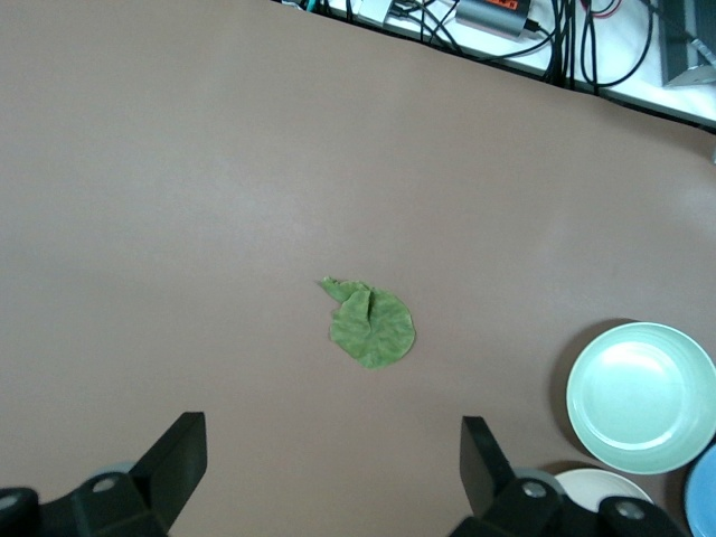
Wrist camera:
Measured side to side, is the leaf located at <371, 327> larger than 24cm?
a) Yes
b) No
b)

